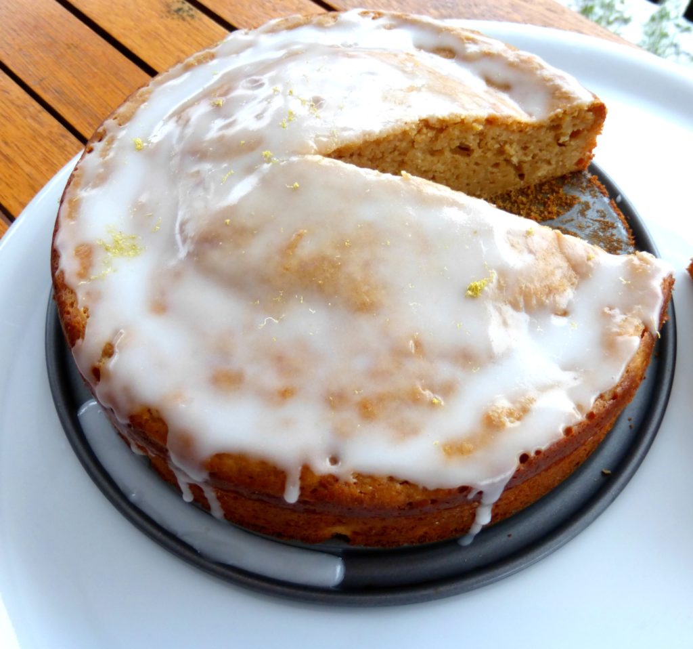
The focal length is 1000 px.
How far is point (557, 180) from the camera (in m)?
0.493
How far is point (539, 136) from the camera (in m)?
0.469
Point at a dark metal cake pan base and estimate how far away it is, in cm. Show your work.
Position in the image: (429, 559)
Endpoints: (123, 510), (637, 467)
Size in pixels = √((637 − 123)² + (510 − 467)²) = 516 px
Physical size ≈ 19.8 cm
Distance from the camera = focal length × physical size / size in pixels = 1000 × 19.8 / 516 = 38.4 cm
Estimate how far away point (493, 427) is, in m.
0.350
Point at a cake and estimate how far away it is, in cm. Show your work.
Position in the image: (351, 282)
Endpoints: (64, 198), (646, 364)
Size in pixels = √((646 − 64)² + (364 − 198)²) = 605 px
Physical size ≈ 22.7 cm
Distance from the camera = focal length × physical size / size in pixels = 1000 × 22.7 / 605 = 37.5 cm
